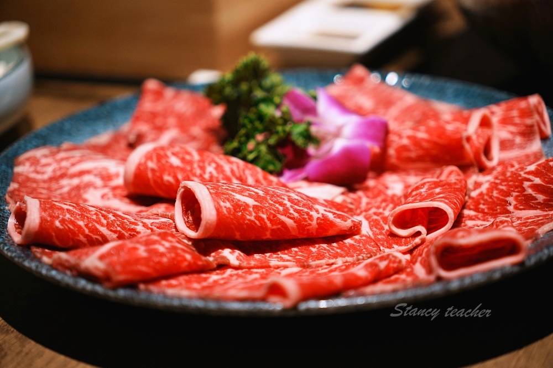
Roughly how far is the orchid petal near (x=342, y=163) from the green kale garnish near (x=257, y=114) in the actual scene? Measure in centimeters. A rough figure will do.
Somewhere around 5cm.

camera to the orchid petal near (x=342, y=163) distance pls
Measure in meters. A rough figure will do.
It's 0.34m away.

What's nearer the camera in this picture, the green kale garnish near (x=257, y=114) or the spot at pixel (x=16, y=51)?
The green kale garnish near (x=257, y=114) sits closer.

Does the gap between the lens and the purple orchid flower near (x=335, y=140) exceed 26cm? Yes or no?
Yes

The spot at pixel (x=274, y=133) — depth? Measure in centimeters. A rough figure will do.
I'd say 36cm.

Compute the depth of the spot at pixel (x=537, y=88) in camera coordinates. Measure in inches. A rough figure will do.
It's 18in away.

